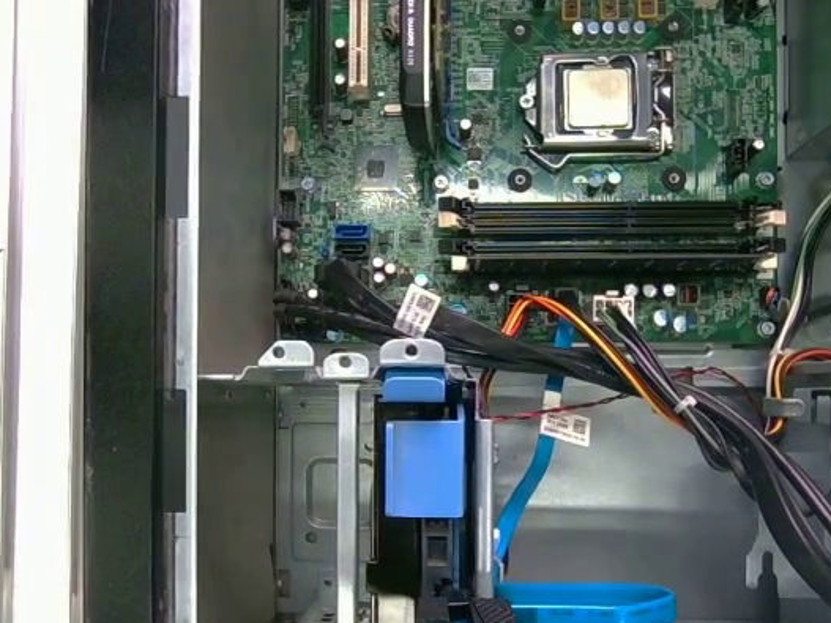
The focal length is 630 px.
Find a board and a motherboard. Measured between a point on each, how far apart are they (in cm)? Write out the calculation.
Board: pixel (495, 43), depth: about 31.4 cm
Motherboard: pixel (489, 153), depth: about 31.3 cm
Difference in the image plane: about 5.7 cm
Depth difference = 31.4 - 31.3 = 0.1 cm
Distance = sqrt(difference in the image plane^2 + depth difference^2) = sqrt(5.7^2 + 0.1^2) = 5.7 cm
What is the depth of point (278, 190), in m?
0.311
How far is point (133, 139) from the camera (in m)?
0.158
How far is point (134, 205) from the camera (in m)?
0.158
